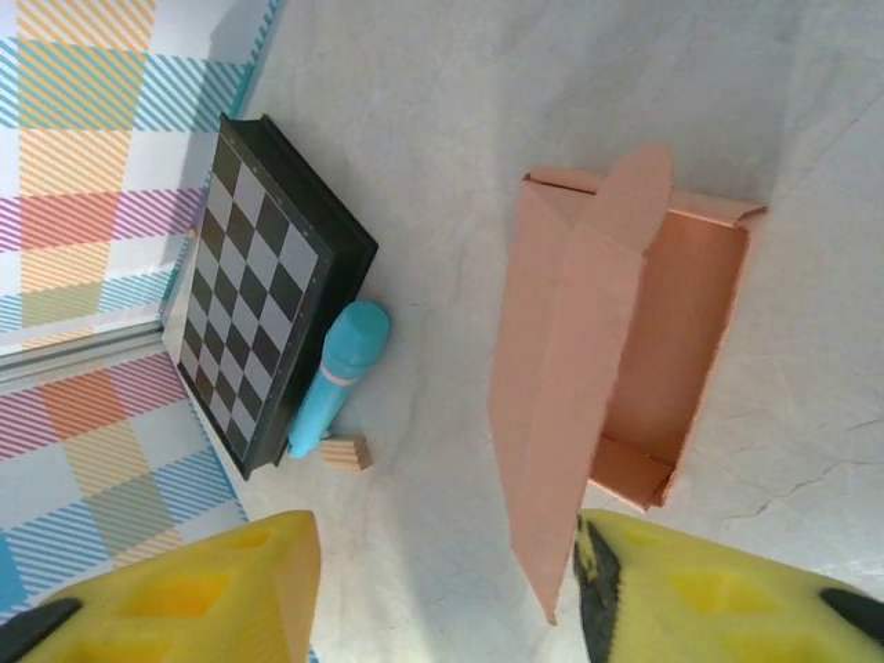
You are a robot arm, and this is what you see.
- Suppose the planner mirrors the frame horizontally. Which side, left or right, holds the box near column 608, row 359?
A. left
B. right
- A. left
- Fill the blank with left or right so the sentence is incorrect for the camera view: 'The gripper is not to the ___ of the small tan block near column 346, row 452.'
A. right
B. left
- A. right
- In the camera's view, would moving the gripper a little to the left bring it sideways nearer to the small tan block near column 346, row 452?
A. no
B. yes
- B. yes
